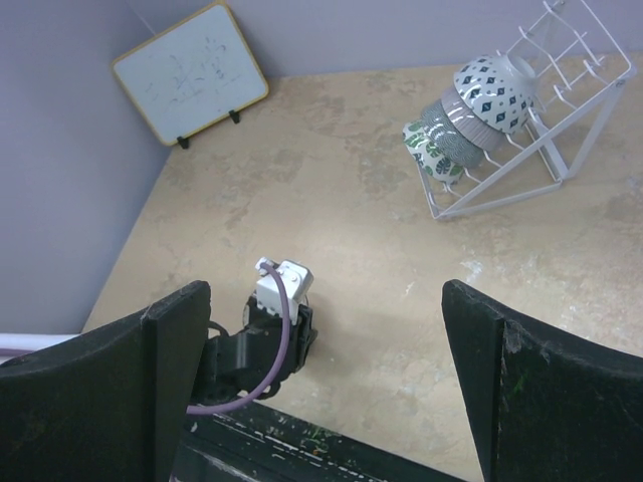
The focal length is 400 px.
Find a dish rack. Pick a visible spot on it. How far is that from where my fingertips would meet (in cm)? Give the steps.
Where the fingertips would meet: pixel (325, 288), depth ≈ 15.0 cm
Dish rack: pixel (557, 110), depth ≈ 64.5 cm
Ahead = object depth - fingertip depth = 64.5 - 15.0 = 49.5 cm
Right of the fingertips ≈ 37.9 cm
Down from the fingertips ≈ -24.0 cm
Straight-line distance = √(ahead² + right² + down²) = √(49.5² + 37.9² + (-24.0)²) = 66.8 cm
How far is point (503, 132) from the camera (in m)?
0.498
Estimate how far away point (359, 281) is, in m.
0.651
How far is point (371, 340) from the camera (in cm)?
60.3
